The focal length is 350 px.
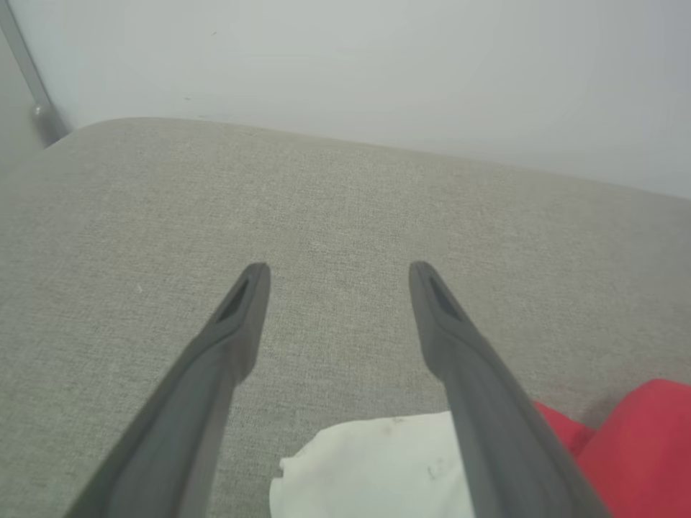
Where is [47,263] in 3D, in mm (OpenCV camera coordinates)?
(-209, 3, 242)

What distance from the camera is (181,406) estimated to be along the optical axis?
63mm

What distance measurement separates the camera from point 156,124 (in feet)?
1.340

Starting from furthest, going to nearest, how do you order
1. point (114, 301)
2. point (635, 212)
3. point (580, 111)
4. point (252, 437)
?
point (580, 111), point (635, 212), point (114, 301), point (252, 437)

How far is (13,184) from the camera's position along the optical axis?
0.311 m

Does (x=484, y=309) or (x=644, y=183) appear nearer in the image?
(x=484, y=309)

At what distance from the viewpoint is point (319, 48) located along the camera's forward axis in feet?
1.666

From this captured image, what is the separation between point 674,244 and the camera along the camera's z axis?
1.060 feet

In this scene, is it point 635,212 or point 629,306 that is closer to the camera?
point 629,306

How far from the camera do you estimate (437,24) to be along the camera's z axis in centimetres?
46.6

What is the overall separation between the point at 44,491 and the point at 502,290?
0.286 meters

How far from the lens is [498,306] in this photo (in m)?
0.247

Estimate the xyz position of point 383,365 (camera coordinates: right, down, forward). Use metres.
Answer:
(0.022, 0.063, 0.210)

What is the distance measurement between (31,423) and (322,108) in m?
0.532

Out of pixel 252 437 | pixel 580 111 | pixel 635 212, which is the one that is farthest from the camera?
pixel 580 111

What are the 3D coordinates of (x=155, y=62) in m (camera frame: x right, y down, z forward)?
(-0.310, -0.321, 0.555)

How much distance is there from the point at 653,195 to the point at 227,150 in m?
0.496

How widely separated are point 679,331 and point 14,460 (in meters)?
0.419

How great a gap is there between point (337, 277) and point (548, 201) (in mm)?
249

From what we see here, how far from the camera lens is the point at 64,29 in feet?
1.750

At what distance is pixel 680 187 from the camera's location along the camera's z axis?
0.580m

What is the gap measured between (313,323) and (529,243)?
7.89 inches

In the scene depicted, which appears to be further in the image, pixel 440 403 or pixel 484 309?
pixel 484 309
